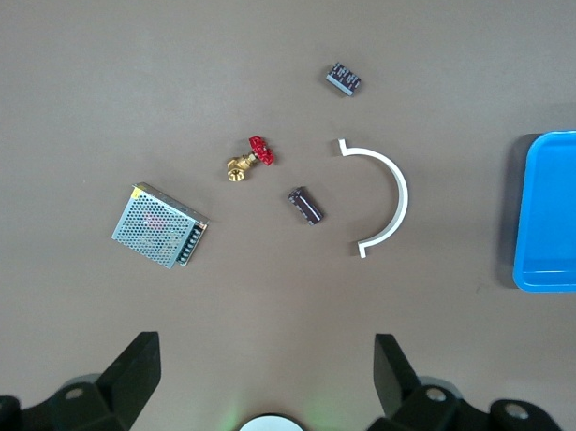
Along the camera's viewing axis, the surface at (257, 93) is 56.9 centimetres out.
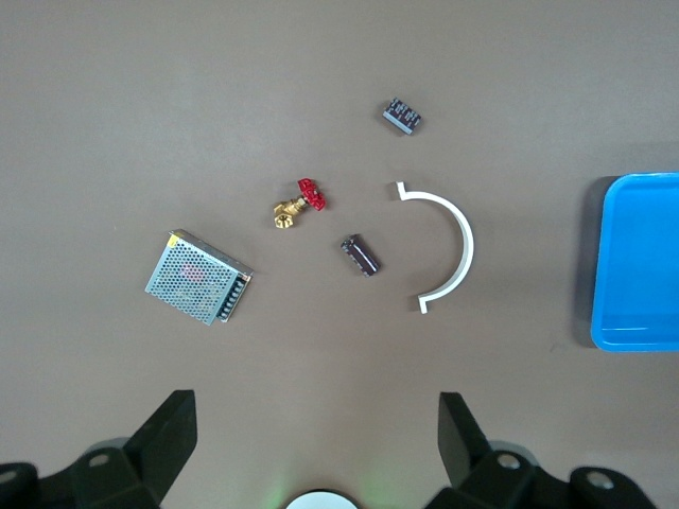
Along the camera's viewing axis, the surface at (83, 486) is 9.7 centimetres out.
